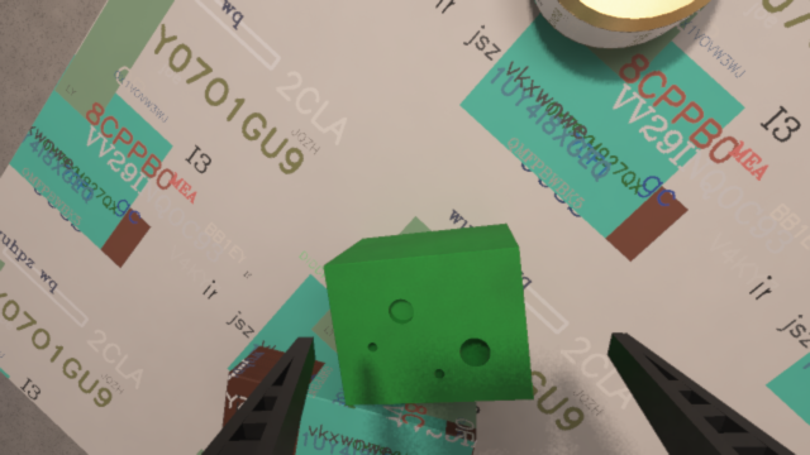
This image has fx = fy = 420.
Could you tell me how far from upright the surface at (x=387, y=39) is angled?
90°

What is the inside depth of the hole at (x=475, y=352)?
2 centimetres

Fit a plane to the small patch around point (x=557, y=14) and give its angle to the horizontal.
90°

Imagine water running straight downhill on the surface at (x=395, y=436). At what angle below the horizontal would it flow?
0°

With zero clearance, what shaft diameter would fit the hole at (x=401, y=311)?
1 centimetre

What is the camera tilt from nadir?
13°

